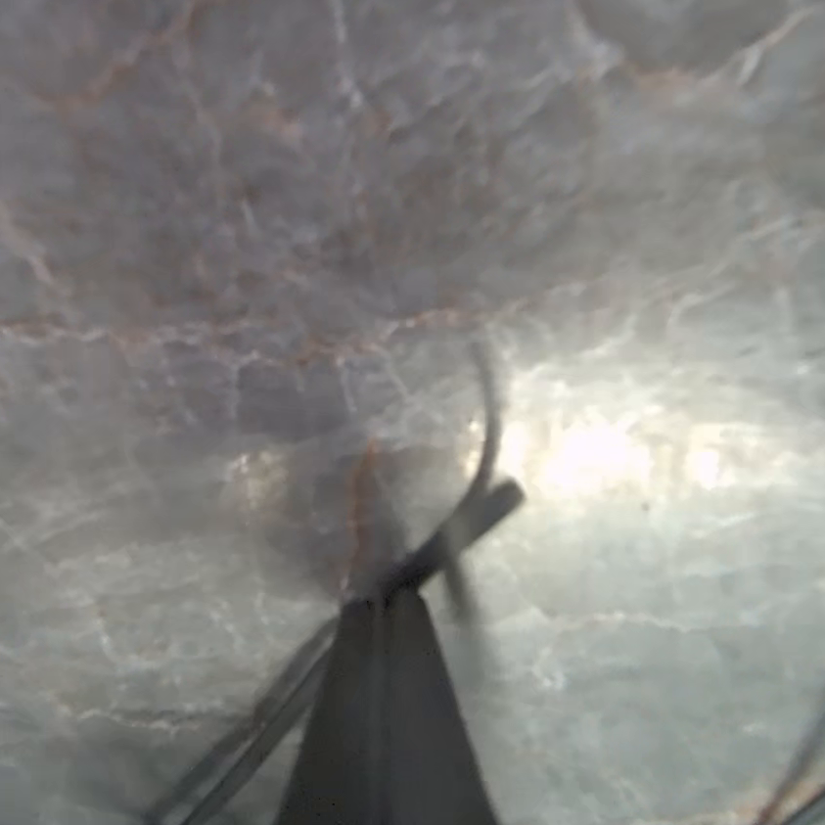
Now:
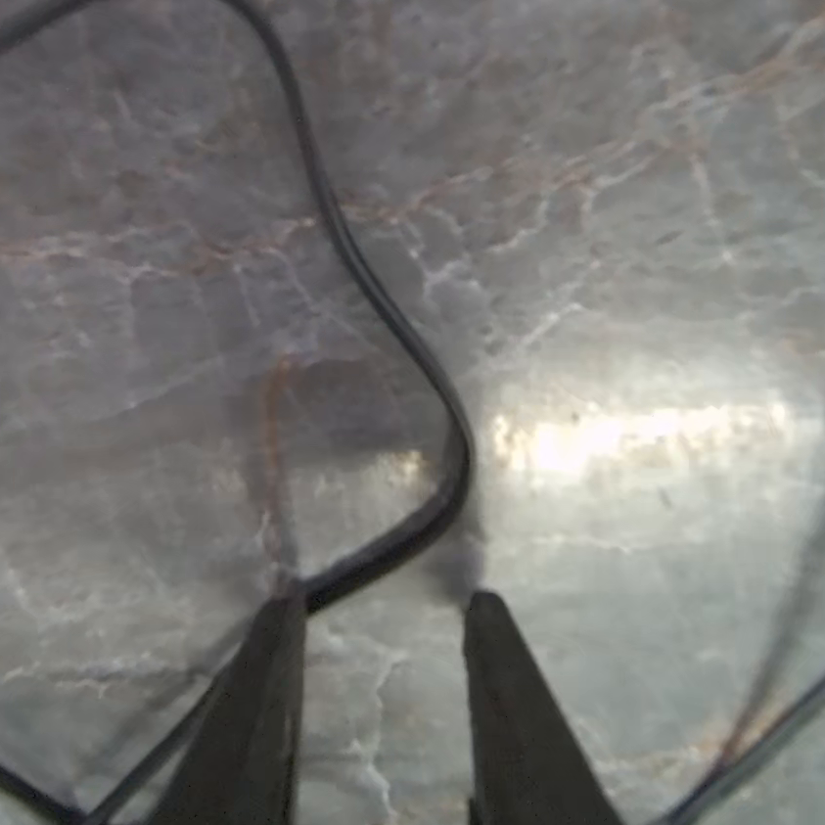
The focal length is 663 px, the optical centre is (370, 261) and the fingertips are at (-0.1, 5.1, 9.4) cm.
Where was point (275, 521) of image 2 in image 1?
[351, 587]
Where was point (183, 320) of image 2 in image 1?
[284, 404]
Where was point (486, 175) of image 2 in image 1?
[581, 289]
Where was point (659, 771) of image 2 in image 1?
out of view
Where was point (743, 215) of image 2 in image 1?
[819, 334]
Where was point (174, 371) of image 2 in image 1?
[271, 449]
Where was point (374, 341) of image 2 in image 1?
[461, 430]
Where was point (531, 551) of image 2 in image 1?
[593, 626]
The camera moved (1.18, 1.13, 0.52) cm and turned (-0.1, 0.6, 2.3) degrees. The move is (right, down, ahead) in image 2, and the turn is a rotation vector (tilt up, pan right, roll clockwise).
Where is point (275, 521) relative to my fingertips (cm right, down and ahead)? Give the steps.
In image 1: (351, 587)
Lens distortion: small
Corrected for the turn = (351, 587) rotated by (0.1, -0.6, -2.3) degrees = (357, 586)
Disparity in x = 357 - 275 = 82 px
Pixels from centre = 357 - 370 = -13 px
Depth = (focal length * move right - pixels from centre * move ahead) / disparity = (663 * 1.18 - (-13) * 0.52) / 82 = (782.34 - (-6.76)) / 82 = 789.1 / 82 = 9.6 cm
Right of the camera ≈ -1.4 cm
Down from the camera ≈ 3.5 cm
From the fingertips = (right, down, depth) - fingertips = (-1.4, 3.5, 9.6) - (-0.1, 5.1, 9.4) = (-1.3, -1.6, 0.2) cm
Between the fingers? maybe
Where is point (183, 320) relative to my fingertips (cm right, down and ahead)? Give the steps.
In image 1: (284, 404)
Lens distortion: small
Corrected for the turn = (284, 404) rotated by (0.1, -0.6, -2.3) degrees = (283, 406)
Disparity in x = 283 - 183 = 100 px
Pixels from centre = 283 - 370 = -87 px
Depth = (focal length * move right - pixels from centre * move ahead) / disparity = (663 * 1.18 - (-87) * 0.52) / 100 = (782.34 - (-45.24)) / 100 = 827.58 / 100 = 8.3 cm
Right of the camera = (x - centre x) * depth / focal length = (183 - 370) * 8.3 / 663 = -2.3 cm
Down from the camera = (y - centre y) * depth / focal length = (320 - 261) * 8.3 / 663 = 0.7 cm
From the fingertips = (right, down, depth) - fingertips = (-2.3, 0.7, 8.3) - (-0.1, 5.1, 9.4) = (-2.2, -4.4, -1.1) cm
Between the fingers? no
